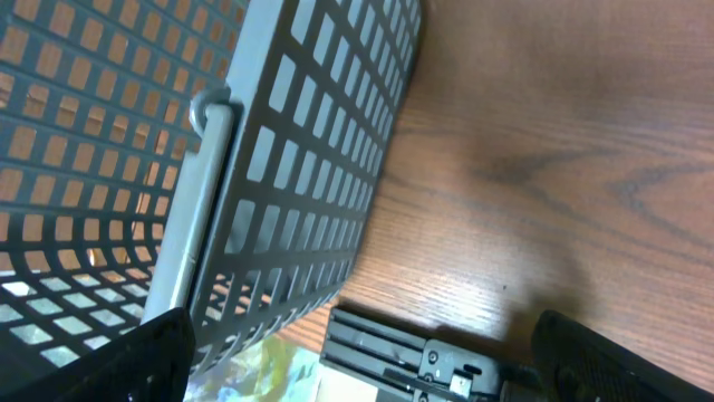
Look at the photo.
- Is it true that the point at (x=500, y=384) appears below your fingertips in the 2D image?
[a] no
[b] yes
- [b]
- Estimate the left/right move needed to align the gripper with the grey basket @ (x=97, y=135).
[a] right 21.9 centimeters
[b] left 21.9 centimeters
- [b]
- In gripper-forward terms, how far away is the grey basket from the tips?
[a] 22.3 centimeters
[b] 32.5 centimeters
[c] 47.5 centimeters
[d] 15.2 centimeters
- [a]
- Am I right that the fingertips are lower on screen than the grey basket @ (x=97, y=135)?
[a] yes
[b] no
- [a]
